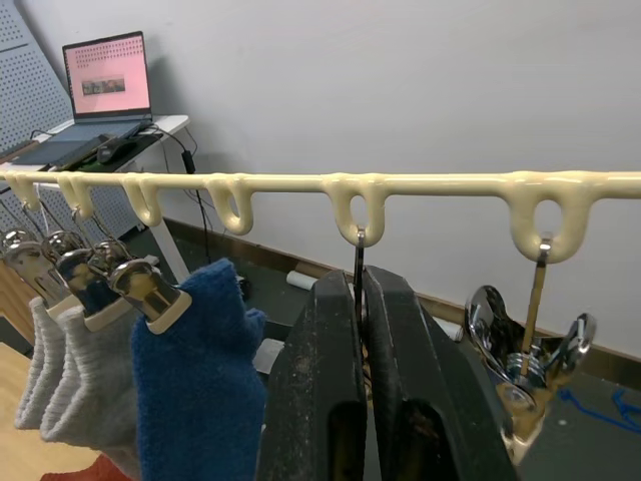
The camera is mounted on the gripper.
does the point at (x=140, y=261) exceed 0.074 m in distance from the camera Yes
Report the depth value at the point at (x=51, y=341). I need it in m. 0.177
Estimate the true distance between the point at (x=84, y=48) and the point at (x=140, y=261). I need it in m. 1.297
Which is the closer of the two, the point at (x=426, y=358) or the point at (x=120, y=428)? point at (x=426, y=358)
